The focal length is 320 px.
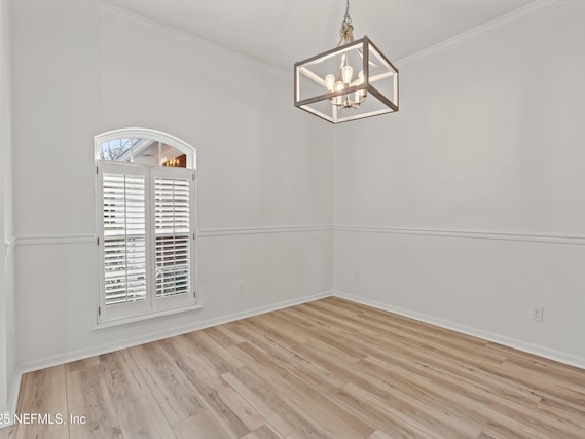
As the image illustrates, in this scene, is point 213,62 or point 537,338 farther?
point 213,62

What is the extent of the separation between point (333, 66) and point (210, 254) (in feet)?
9.14

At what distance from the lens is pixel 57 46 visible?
9.14ft

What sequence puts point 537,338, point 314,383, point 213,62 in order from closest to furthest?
point 314,383 → point 537,338 → point 213,62

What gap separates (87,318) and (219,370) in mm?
1329

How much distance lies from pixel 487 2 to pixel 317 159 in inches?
103

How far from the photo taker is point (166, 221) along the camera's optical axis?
11.1 feet

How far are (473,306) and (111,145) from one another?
4.09 meters

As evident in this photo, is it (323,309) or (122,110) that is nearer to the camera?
(122,110)

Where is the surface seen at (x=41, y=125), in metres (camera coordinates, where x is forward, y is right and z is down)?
(2.74, -2.11, -0.79)

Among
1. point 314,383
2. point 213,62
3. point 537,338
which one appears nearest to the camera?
point 314,383

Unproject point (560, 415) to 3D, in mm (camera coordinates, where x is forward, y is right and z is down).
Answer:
(2050, 1776, 1298)

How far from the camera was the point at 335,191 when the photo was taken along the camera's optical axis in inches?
197

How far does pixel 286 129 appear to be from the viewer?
174 inches

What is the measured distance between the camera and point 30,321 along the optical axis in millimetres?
2698

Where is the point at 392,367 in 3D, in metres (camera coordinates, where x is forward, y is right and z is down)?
(2.71, 0.86, 1.27)

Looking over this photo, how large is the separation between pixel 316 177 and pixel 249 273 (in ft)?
5.79

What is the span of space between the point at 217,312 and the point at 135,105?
7.87 feet

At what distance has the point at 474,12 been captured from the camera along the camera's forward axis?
10.0ft

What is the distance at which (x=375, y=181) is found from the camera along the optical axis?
14.4 feet

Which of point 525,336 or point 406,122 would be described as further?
point 406,122

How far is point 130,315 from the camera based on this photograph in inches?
125

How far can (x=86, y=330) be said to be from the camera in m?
2.95
